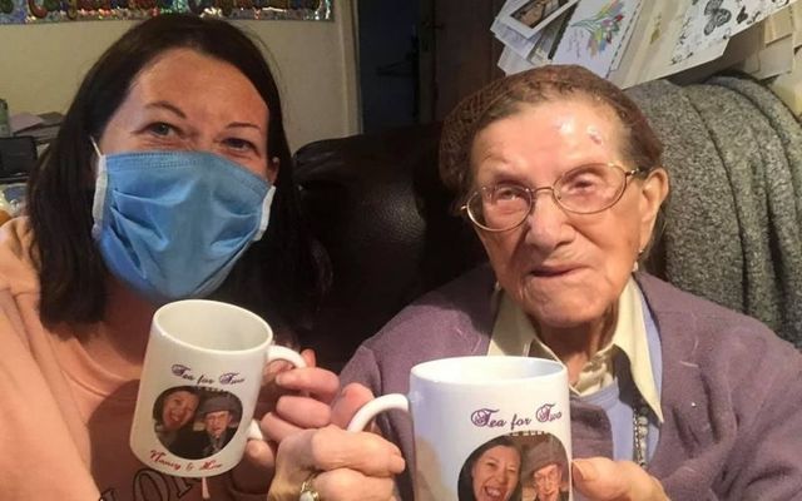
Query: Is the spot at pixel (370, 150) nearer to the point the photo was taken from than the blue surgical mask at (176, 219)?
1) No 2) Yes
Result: 1
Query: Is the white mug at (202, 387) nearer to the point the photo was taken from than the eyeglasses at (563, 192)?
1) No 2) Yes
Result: 2
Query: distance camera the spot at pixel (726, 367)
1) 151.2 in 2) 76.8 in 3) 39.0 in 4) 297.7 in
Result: 3
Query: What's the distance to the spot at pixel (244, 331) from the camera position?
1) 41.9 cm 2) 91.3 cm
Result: 2
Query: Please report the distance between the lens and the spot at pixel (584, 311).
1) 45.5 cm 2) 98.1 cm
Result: 2
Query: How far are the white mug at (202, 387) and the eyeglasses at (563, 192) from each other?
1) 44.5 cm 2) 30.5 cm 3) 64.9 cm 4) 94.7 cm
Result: 2
